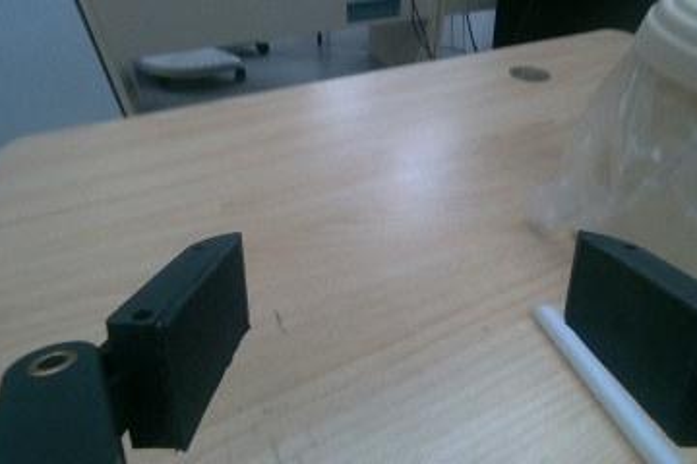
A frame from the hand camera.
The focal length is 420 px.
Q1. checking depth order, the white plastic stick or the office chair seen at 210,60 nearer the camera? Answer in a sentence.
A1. The white plastic stick is closer.

